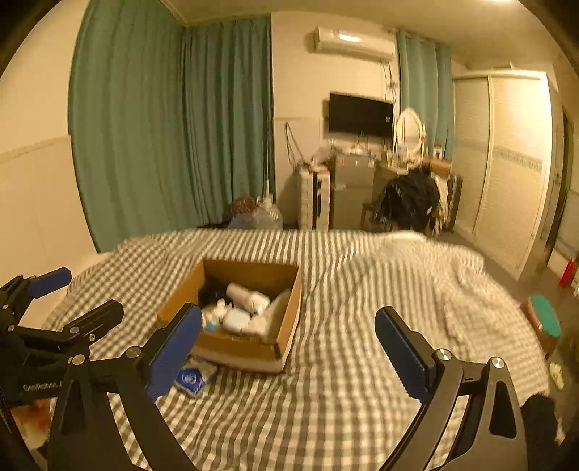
Tell me the distance from the viewpoint to the point at <344, 263>.

0.54 m.

What is the depth value of the point at <172, 373>?

0.07 m.

I need to know: is the point at <312, 187> over 3.1 m from the camera? Answer yes or no.

No.

